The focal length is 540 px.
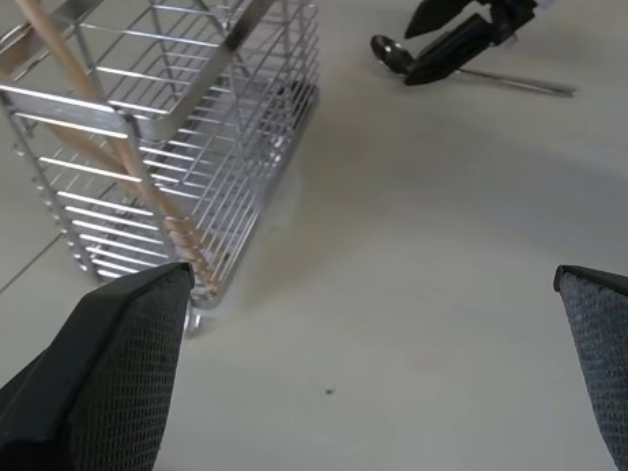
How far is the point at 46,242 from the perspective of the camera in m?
0.341

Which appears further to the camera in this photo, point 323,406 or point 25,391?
point 323,406

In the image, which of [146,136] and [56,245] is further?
[56,245]

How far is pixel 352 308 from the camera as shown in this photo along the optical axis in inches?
12.00

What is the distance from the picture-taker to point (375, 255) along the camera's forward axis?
32.9cm

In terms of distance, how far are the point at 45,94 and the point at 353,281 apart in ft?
0.610

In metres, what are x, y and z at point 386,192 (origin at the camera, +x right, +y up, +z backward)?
(0.048, 0.029, -0.363)

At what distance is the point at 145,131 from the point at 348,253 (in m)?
0.163

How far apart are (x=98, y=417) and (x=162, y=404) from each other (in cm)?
2.3

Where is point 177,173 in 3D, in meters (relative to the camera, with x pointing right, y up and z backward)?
(-0.091, 0.041, -0.363)

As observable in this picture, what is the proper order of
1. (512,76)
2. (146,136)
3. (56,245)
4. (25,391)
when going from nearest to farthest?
(25,391) < (146,136) < (56,245) < (512,76)

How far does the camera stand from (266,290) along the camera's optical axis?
0.315 metres

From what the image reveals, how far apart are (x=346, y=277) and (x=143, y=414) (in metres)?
0.245

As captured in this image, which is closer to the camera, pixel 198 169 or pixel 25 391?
pixel 25 391

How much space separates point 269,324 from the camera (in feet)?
0.983

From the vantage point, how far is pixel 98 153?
0.242 metres

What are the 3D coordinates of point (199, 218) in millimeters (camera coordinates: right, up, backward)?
(-59, 9, -281)

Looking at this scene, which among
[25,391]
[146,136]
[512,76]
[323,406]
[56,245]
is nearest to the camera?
[25,391]

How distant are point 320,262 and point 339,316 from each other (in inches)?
1.58

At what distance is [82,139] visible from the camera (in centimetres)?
24.2

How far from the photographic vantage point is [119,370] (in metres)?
0.070

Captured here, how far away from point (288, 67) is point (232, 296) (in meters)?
0.143

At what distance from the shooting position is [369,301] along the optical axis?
1.008 ft
